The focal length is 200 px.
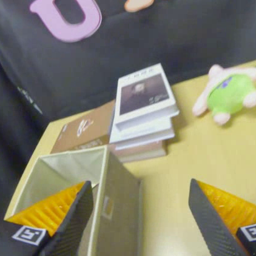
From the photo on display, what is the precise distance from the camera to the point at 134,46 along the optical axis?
2.615 ft

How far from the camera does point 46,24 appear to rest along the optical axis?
2.469ft

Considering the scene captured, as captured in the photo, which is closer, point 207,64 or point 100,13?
point 100,13

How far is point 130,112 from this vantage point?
0.539 m

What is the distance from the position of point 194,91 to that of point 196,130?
0.759 ft

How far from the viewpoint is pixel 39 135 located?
1.100 meters

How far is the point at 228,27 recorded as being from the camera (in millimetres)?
647

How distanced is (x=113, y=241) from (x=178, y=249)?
0.424 feet

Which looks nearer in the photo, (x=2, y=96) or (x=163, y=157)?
(x=163, y=157)

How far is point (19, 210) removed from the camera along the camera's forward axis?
0.336 m

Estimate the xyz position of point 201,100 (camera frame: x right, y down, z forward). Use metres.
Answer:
(0.213, -0.088, 0.547)

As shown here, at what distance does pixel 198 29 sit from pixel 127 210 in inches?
30.88

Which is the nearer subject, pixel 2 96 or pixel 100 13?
pixel 100 13

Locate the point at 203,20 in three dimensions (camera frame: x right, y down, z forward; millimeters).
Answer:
(303, -497, 657)

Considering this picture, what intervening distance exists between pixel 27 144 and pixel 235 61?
115.9cm

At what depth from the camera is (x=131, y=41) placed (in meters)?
0.782

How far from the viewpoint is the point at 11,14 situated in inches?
27.82
